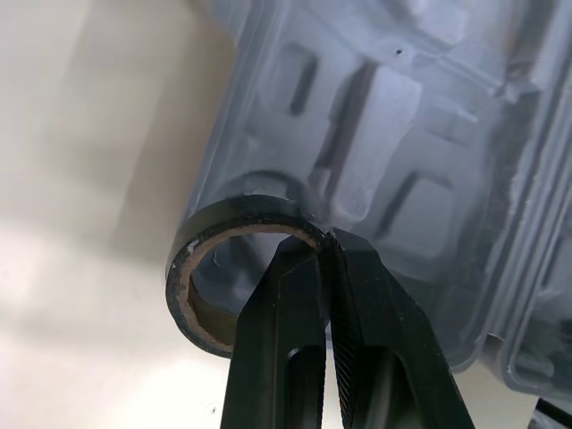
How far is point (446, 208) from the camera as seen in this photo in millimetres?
140

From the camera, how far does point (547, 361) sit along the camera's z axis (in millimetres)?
158

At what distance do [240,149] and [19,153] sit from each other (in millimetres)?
68

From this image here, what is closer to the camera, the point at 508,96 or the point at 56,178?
the point at 56,178

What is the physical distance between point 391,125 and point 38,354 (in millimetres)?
142

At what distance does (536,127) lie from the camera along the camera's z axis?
0.138 metres

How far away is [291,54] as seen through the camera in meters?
0.115

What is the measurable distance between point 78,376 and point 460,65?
179mm

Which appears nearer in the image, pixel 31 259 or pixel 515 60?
pixel 31 259

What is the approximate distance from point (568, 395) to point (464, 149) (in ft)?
0.395

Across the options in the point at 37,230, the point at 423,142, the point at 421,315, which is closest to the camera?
the point at 421,315

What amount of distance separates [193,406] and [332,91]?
0.123 meters

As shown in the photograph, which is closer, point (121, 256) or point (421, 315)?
point (421, 315)

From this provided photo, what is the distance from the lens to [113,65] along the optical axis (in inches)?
4.29

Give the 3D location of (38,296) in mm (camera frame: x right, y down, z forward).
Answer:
(-80, 27, 110)

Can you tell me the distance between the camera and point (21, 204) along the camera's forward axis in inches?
4.21

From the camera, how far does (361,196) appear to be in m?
0.124

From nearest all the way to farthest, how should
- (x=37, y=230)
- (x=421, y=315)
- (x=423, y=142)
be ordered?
(x=421, y=315)
(x=37, y=230)
(x=423, y=142)

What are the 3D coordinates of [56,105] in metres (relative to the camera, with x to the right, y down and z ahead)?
(-0.072, -0.033, 0.107)

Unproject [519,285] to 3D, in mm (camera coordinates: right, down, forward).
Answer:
(92, 29, 136)

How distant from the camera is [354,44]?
12.1 centimetres

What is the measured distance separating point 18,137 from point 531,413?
0.249 meters

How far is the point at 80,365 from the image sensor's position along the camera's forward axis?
0.376 ft
